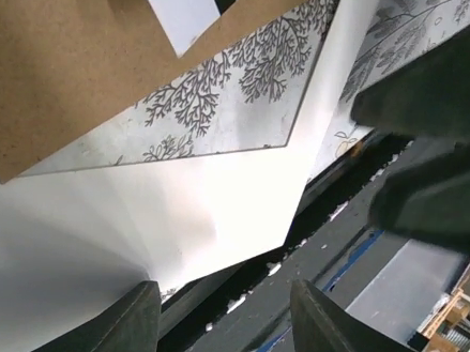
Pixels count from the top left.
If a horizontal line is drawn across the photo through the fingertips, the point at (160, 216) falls above it.
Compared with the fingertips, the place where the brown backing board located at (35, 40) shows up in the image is higher.
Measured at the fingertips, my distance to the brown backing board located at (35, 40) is 4 in.
